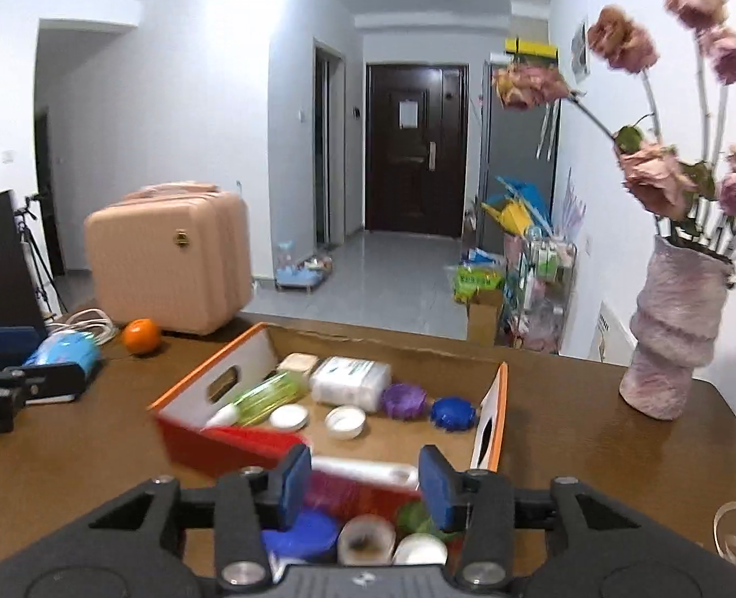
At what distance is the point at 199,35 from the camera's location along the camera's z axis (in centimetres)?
248.1

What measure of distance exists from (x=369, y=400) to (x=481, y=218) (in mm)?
2765

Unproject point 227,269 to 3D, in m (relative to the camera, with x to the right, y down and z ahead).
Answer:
(-0.232, -0.052, 0.652)

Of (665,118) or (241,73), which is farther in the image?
(241,73)

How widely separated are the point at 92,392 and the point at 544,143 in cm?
298.0

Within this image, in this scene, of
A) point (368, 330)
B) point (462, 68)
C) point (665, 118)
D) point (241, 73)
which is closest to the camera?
point (368, 330)

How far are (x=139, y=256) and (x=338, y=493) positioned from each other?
1.775ft

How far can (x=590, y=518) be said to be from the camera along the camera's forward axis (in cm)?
7.4

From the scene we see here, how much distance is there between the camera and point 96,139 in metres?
3.020

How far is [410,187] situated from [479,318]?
2928 mm

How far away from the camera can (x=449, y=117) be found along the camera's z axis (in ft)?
14.108

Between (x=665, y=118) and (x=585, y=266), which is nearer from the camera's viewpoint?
(x=665, y=118)

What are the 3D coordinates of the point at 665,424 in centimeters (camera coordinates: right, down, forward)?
(41.8, 16.0, 44.2)

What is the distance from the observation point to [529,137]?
8.639 feet

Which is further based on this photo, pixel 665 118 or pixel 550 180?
pixel 550 180

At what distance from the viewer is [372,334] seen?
2.258 feet

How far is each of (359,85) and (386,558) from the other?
4911 mm

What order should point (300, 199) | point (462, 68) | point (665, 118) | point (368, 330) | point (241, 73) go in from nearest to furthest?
point (368, 330), point (665, 118), point (241, 73), point (300, 199), point (462, 68)

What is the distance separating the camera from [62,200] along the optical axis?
3372 mm

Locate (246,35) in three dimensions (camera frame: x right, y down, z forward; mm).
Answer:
(-850, -1938, 2420)

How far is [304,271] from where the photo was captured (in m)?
3.133

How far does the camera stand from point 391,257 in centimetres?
394.2

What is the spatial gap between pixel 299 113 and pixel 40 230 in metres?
2.166
